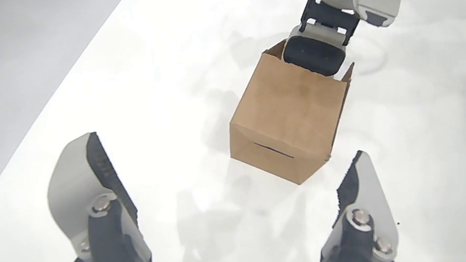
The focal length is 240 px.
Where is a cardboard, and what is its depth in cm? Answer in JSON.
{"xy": [285, 120], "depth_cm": 18.6}
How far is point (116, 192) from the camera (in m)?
0.095
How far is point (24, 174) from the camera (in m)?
0.243
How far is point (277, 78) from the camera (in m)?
0.202
